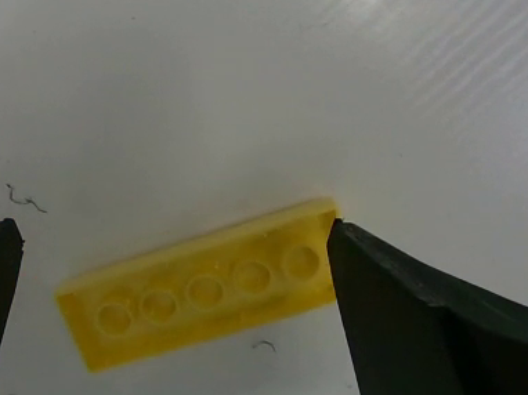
1. Could you tell me how far to the left or right the yellow plastic lego plate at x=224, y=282 is from the fingers?
15 mm to the right
